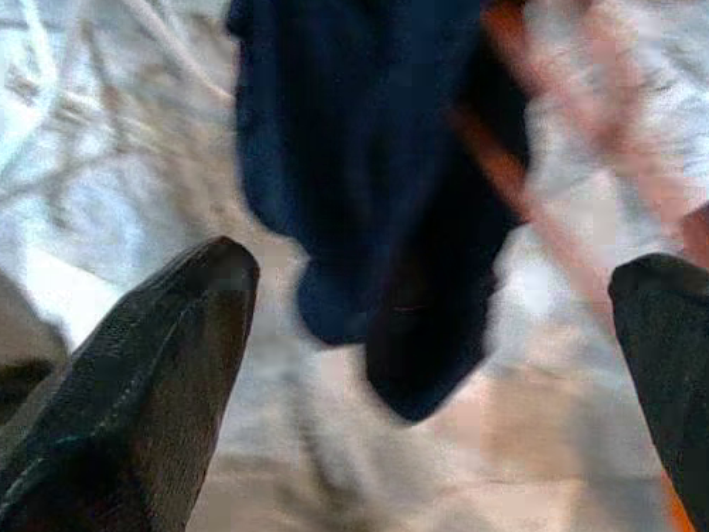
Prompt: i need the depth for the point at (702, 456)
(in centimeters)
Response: 7.2 centimeters

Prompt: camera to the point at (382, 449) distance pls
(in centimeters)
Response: 81.3 centimeters

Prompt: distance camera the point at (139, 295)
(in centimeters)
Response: 7.7 centimeters

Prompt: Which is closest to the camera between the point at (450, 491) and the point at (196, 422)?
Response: The point at (196, 422)

